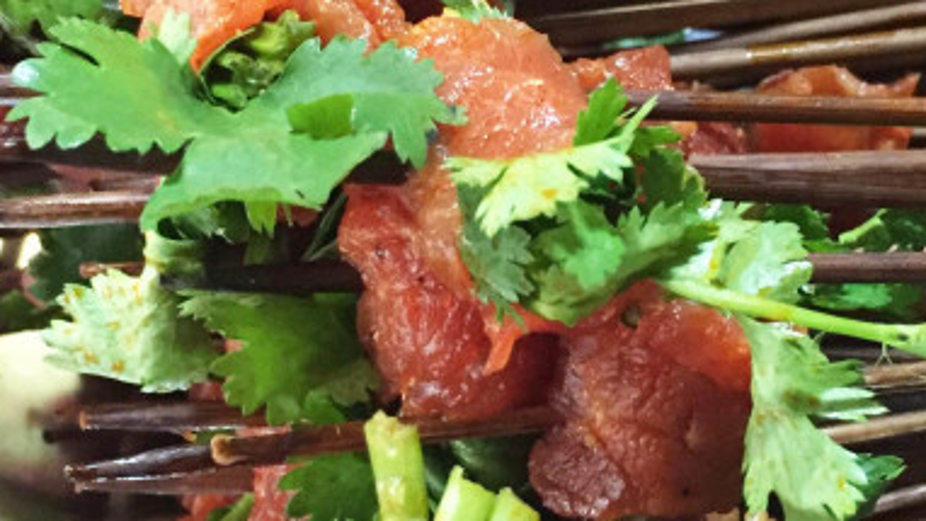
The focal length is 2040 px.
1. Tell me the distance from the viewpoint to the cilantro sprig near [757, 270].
approx. 208 millimetres
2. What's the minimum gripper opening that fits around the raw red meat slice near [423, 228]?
approx. 25 millimetres
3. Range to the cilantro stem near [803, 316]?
approx. 200 millimetres
